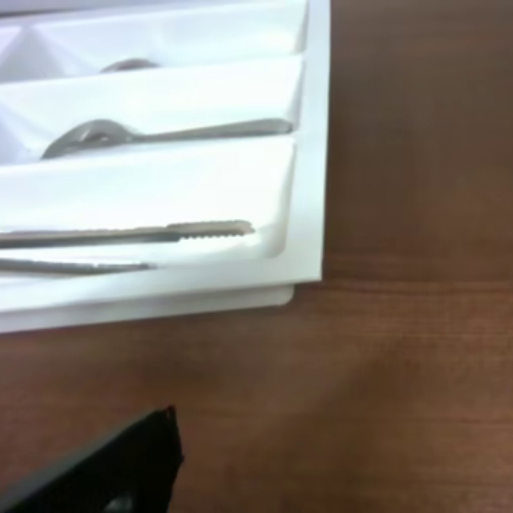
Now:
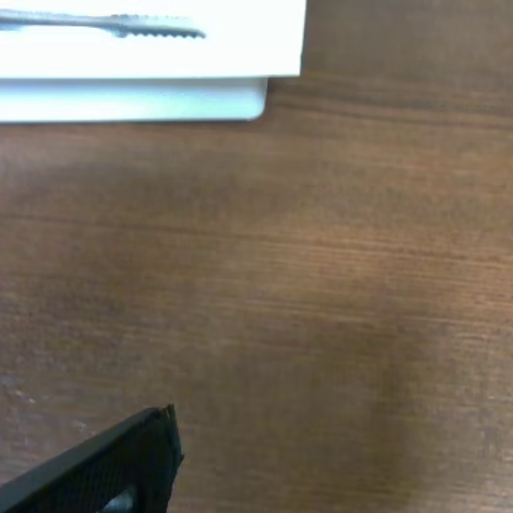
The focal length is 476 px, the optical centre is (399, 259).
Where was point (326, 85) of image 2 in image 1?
[346, 266]
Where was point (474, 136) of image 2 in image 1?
[478, 301]
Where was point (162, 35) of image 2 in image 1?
[209, 237]
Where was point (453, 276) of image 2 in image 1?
[470, 442]
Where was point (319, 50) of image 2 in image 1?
[339, 235]
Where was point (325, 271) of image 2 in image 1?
[352, 444]
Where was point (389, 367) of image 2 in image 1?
out of view
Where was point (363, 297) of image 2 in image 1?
[388, 469]
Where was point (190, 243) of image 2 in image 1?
[232, 425]
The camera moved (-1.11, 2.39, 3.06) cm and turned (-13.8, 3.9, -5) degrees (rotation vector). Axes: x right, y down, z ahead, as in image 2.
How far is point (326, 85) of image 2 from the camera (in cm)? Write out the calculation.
In image 1: (346, 266)
Lens distortion: small
With the camera's turn undone = (346, 266) rotated by (13.8, -3.9, 5) degrees = (316, 143)
Disparity in y = 143 − 85 = 58 px
Pixels from centre = 143 − 259 = -116 px
Depth = (focal length × move down − pixels from centre × move ahead) / disparity = (476 × 2.39 − (-116) × 3.06) / 58 = (1137.64 − (-354.96)) / 58 = 1492.6 / 58 = 25.7 cm
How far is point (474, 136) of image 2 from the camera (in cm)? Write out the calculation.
In image 1: (478, 301)
Lens distortion: small
With the camera's turn undone = (478, 301) rotated by (13.8, -3.9, 5) degrees = (446, 191)
Disparity in y = 191 − 136 = 55 px
Pixels from centre = 191 − 259 = -68 px
Depth = (focal length × move down − pixels from centre × move ahead) / disparity = (476 × 2.39 − (-68) × 3.06) / 55 = (1137.64 − (-208.08)) / 55 = 1345.72 / 55 = 24.5 cm
